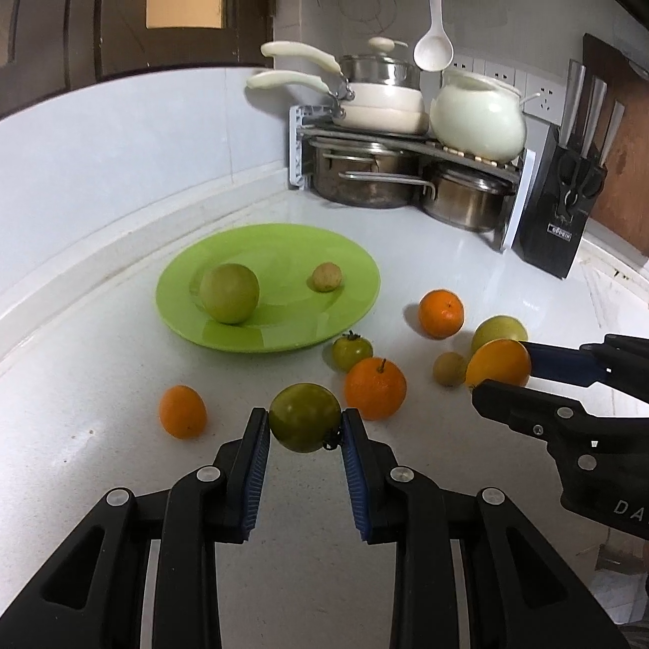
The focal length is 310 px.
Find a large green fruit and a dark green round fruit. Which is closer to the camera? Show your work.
Large green fruit: at (228, 291), depth ≈ 23.1 cm
Dark green round fruit: at (306, 411), depth ≈ 11.0 cm
Comparison: 11.0 < 23.1
Closer to the camera: dark green round fruit
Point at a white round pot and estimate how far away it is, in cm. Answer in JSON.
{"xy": [476, 111], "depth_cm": 27.6}
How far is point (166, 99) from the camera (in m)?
0.276
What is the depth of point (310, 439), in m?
0.110
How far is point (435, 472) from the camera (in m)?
0.167
